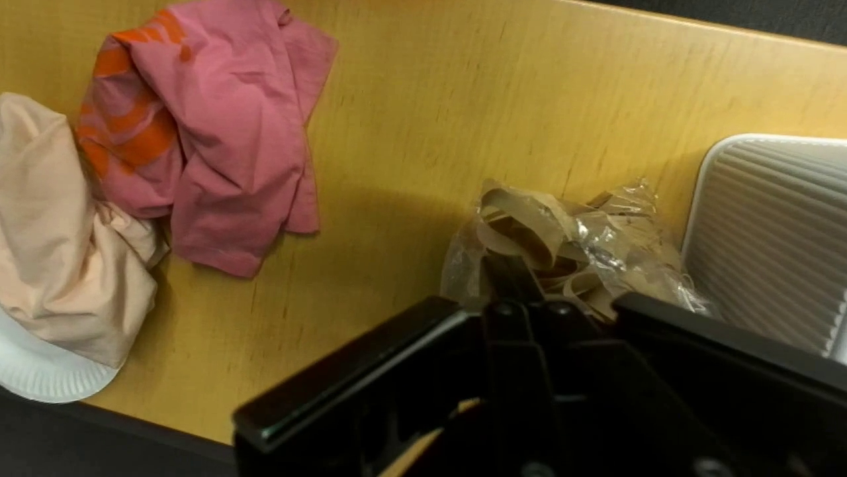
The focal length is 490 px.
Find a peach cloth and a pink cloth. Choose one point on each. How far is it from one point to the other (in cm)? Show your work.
Peach cloth: at (81, 252), depth ~ 37.5 cm
Pink cloth: at (210, 77), depth ~ 34.7 cm
Gap in the image plane ~ 16.8 cm
Depth gap = 37.5 - 34.7 = 2.8 cm
Total distance = sqrt(gap in the image plane**2 + depth gap**2) = sqrt(16.8**2 + 2.8**2) = 17.0 cm
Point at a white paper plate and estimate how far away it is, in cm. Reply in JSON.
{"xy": [48, 375], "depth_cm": 48.9}
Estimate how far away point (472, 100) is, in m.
0.37
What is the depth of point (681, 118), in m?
0.35
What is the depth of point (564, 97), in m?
0.36
